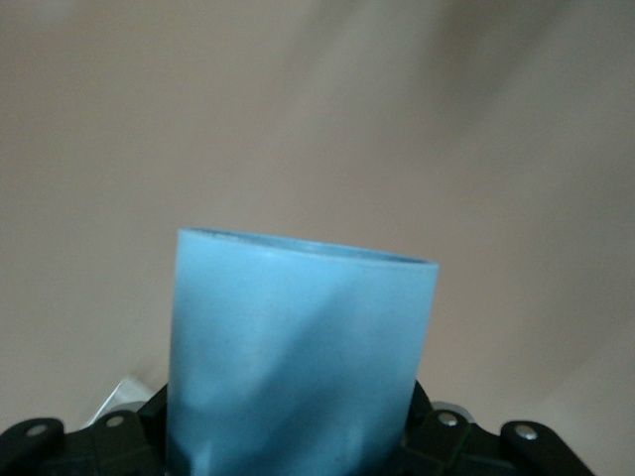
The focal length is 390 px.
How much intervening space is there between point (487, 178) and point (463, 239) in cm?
7.4

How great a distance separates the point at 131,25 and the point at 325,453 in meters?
0.50

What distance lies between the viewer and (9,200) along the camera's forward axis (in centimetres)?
50.1

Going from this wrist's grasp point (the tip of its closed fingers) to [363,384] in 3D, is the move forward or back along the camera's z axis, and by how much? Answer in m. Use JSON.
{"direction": "back", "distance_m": 0.070}

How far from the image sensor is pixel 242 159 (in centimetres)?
45.5

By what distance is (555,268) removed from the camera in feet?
1.46

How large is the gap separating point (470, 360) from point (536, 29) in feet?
1.25

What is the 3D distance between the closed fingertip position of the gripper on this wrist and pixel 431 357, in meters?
0.37

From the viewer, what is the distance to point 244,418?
9.1 cm

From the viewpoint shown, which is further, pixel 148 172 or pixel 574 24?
pixel 148 172

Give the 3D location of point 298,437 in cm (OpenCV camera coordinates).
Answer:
(-0.5, 4.6, 9.0)

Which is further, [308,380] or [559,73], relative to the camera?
[559,73]

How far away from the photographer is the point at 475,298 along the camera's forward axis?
46.4cm

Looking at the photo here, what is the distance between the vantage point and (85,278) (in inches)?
20.31

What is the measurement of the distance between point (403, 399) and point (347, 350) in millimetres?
35

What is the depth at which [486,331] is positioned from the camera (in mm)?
471

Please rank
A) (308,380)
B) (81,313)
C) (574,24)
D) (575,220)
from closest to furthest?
(308,380) → (574,24) → (575,220) → (81,313)

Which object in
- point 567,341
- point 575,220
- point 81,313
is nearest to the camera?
point 575,220

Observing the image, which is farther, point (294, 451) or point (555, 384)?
point (555, 384)

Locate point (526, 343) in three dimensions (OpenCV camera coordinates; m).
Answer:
(0.253, 0.125, 0.470)

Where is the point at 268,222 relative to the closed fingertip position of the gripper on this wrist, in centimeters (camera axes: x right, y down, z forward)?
(-5.3, -8.6, 30.5)

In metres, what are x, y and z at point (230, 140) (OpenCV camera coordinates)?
(-0.106, -0.120, 0.451)

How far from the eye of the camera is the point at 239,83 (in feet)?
1.43

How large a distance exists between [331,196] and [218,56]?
20.3cm

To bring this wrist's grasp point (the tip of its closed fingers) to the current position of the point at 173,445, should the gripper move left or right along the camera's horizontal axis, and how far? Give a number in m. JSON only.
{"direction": "left", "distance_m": 0.030}

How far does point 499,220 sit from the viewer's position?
0.44 metres

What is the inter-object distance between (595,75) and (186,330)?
477mm
